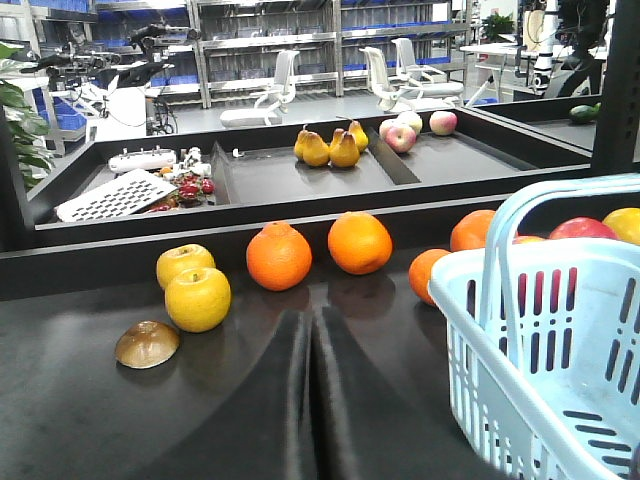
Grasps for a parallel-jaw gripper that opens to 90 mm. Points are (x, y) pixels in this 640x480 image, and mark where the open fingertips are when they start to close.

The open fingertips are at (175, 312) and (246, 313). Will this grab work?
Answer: No

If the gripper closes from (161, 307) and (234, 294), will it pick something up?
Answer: Yes

